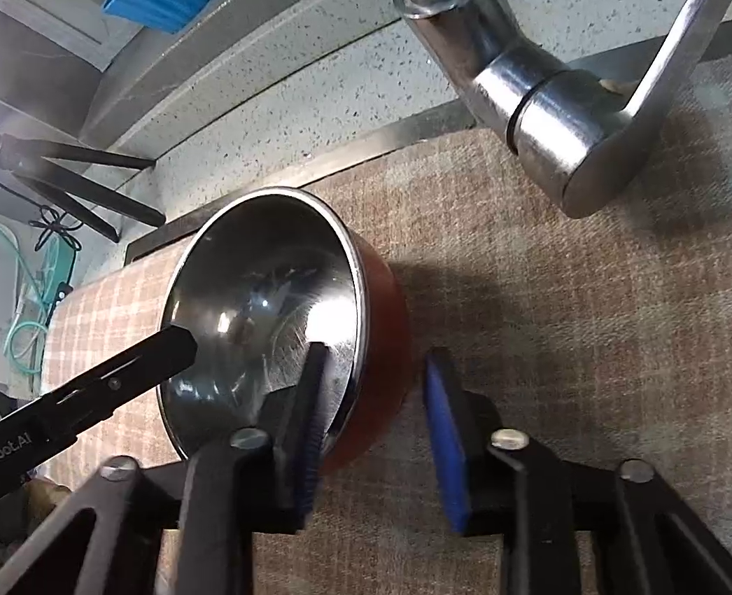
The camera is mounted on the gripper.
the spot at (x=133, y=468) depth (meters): 0.070
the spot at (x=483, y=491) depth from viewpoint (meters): 0.072
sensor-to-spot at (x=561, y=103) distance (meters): 0.109
